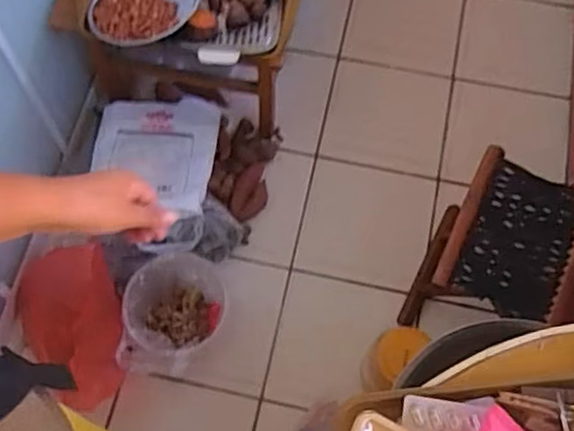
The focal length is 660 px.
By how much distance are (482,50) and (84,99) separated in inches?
42.61

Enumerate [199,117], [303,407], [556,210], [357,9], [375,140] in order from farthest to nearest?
[357,9] > [375,140] > [199,117] > [303,407] > [556,210]

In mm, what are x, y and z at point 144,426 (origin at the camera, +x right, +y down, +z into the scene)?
(-309, 458, 1403)

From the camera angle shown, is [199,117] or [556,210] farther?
[199,117]

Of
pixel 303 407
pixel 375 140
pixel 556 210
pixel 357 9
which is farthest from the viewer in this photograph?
pixel 357 9

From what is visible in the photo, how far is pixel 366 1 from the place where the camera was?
1.902 meters

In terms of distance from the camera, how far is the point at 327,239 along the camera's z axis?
160.1 cm

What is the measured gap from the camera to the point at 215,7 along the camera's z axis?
135.6cm

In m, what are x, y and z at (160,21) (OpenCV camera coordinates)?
(-0.247, -0.379, 1.285)

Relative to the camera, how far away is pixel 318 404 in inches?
54.36

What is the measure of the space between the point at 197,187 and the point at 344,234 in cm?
38.8

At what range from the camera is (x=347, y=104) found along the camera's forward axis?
1.770 m

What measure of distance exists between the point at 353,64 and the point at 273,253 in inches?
23.72

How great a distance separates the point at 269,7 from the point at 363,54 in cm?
54.3

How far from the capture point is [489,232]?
1251mm

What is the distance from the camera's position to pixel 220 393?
1.430 meters

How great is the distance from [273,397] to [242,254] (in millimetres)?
346

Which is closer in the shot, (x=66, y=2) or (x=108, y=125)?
(x=66, y=2)

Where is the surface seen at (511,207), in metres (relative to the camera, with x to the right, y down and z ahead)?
(0.425, -0.014, 1.262)

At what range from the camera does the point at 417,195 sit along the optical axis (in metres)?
1.626

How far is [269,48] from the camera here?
1.322 meters

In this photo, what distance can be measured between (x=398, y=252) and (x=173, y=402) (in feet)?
2.042
